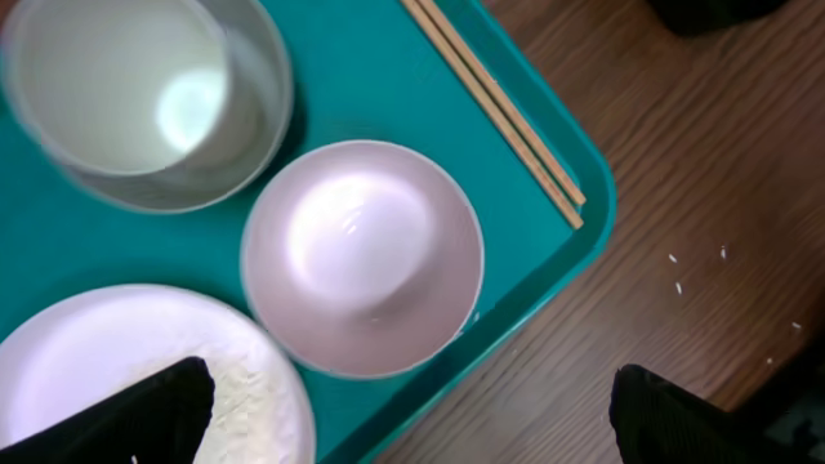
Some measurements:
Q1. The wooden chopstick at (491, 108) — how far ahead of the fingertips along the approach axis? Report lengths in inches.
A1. 7.4 in

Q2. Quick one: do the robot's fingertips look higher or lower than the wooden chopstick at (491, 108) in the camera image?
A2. Lower

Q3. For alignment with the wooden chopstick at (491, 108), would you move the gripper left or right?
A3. Right

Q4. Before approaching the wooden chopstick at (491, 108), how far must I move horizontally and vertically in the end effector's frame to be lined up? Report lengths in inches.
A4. 1.9 in to the right, 1.1 in up

